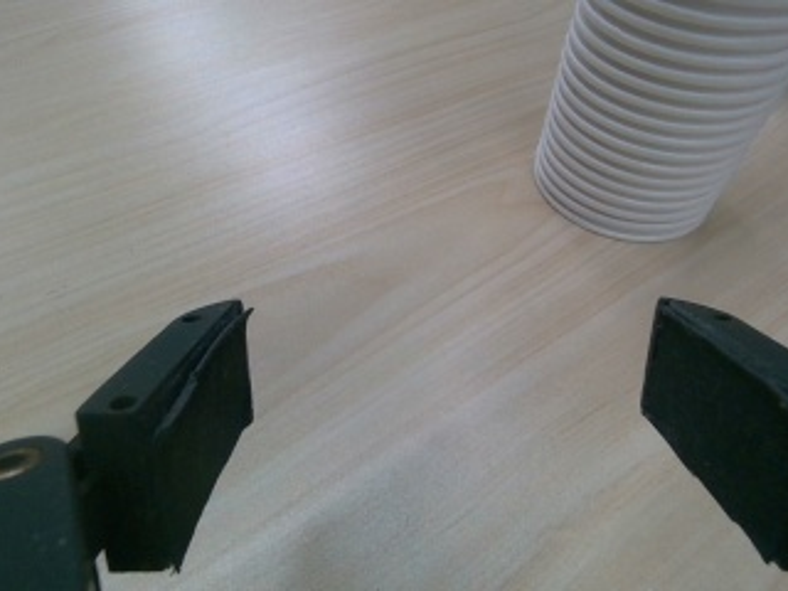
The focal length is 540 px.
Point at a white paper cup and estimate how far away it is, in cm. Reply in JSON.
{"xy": [678, 67], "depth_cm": 15.5}
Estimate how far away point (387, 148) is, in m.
0.24
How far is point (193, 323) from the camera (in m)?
0.09
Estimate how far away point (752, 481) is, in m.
0.07
